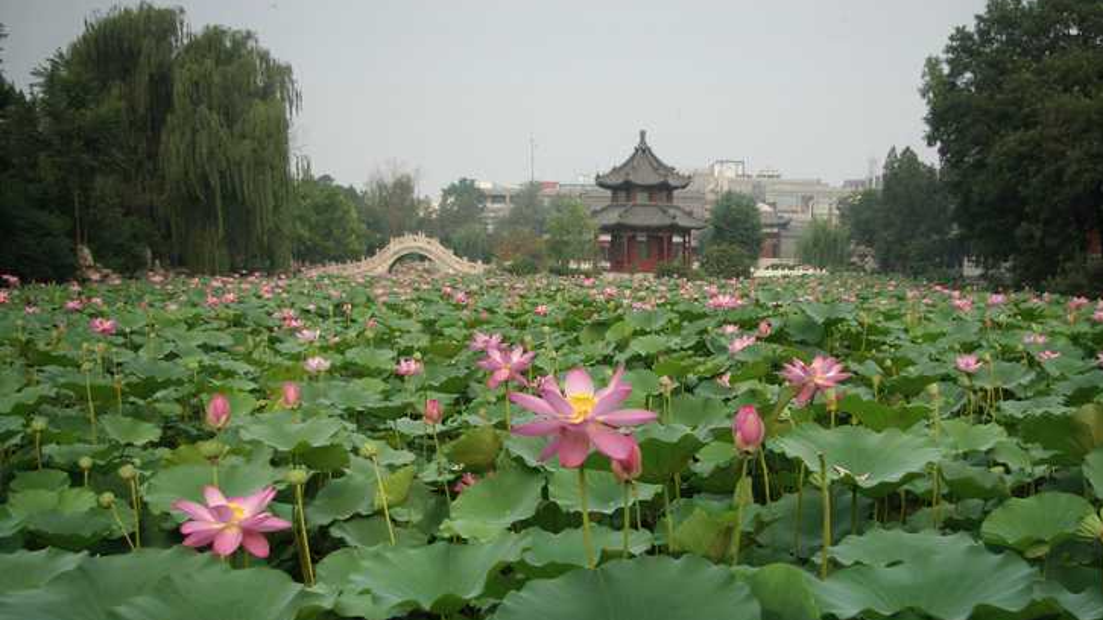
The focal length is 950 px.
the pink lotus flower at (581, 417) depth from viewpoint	1.6 m.
